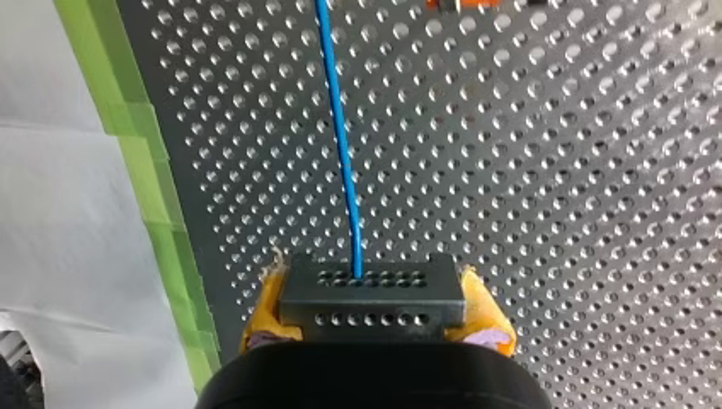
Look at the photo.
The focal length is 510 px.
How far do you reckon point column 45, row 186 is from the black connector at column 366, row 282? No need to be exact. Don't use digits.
Forty-five centimetres
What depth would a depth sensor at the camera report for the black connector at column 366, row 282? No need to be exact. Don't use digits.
Twelve centimetres
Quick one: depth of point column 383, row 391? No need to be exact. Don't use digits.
Eight centimetres
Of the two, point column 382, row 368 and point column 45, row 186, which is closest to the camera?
Point column 382, row 368
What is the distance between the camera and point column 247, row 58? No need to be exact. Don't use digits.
Thirty-five centimetres
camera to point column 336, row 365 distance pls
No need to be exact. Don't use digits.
Eight centimetres
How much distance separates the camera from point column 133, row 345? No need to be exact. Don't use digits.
Fifty-six centimetres
